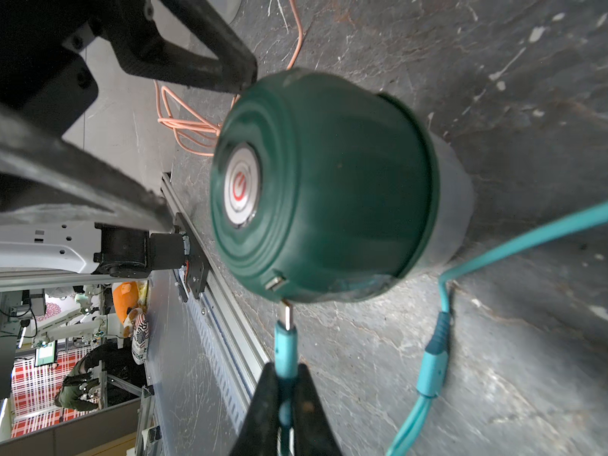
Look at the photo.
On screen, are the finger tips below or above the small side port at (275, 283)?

below

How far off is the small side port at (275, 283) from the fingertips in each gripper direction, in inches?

left 0.2 inches, up 1.5 inches and forward 0.1 inches

